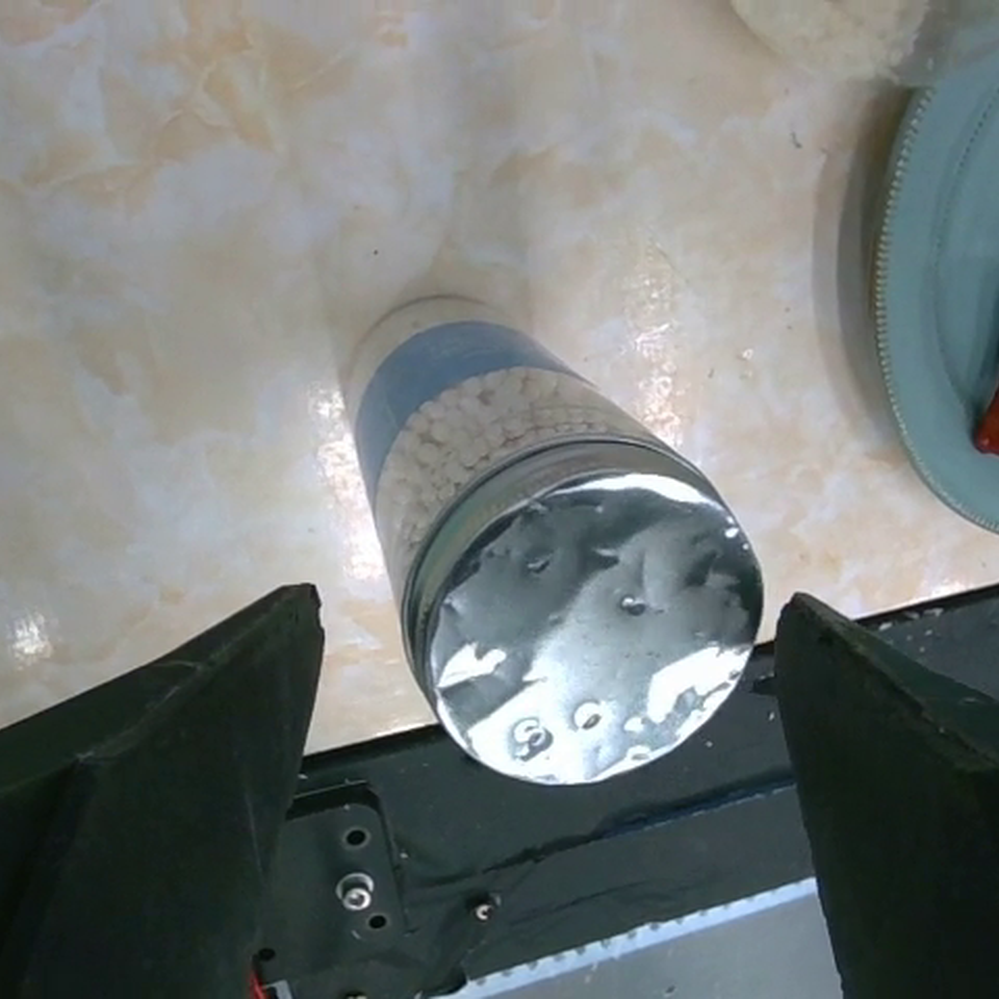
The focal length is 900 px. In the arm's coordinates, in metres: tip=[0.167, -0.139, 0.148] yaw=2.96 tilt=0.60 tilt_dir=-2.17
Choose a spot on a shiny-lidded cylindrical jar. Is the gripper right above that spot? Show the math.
Shiny-lidded cylindrical jar: at (571, 560)
Going straight down, the gripper lands at: (539, 616)
Gap right in the picture: about 0.001 m
Gap up in the picture: about 0.014 m
Picture right, in the arm's axes = (cos(yaw), sin(yaw)) = (cos(2.96), sin(2.96)) = (-0.984, 0.181)
Picture up, in the arm's axes = (-sin(yaw), cos(yaw)) = (-0.181, -0.984)
Move = gap right * picture right + gap up * picture up = 0.001 * (-0.984, 0.181) + 0.014 * (-0.181, -0.984) = (-0.004, -0.014) m
New position = tip + move = (0.167, -0.139) + (-0.004, -0.014) = (0.163, -0.153) m
Length of the move = sqrt((-0.004)^2 + (-0.014)^2) = 0.015 m
Lined up (within 0.02 m)? 0.015 < 0.02, so yes
